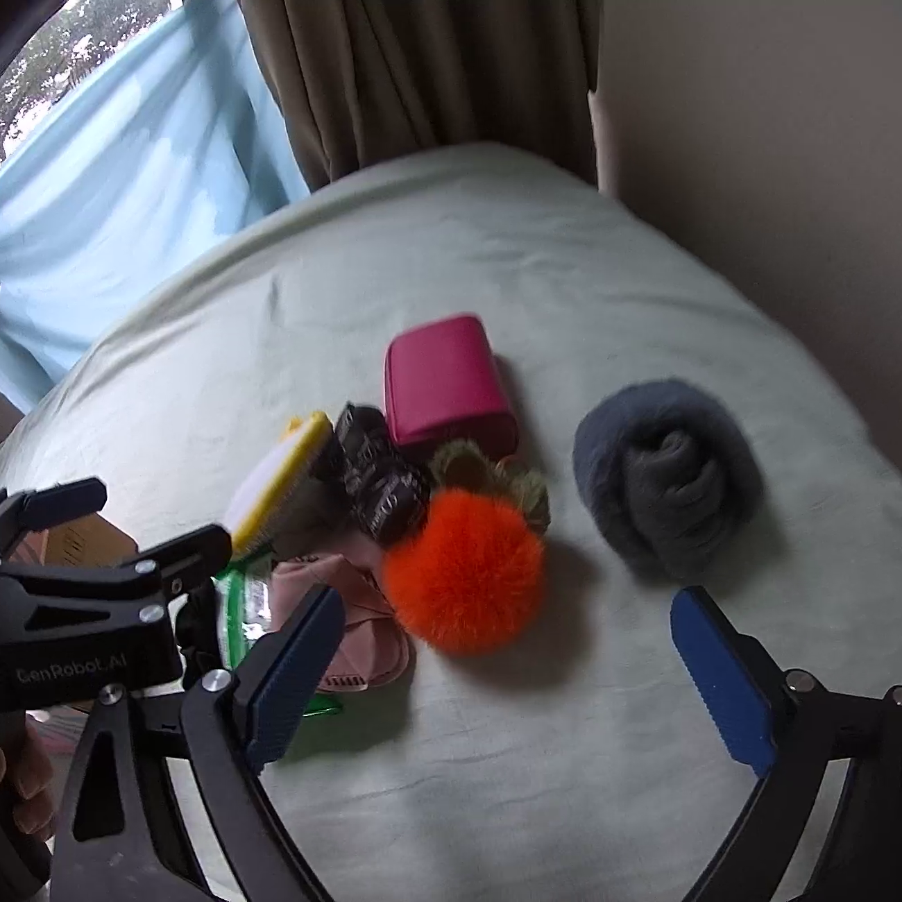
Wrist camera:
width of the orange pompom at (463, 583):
5.7 cm
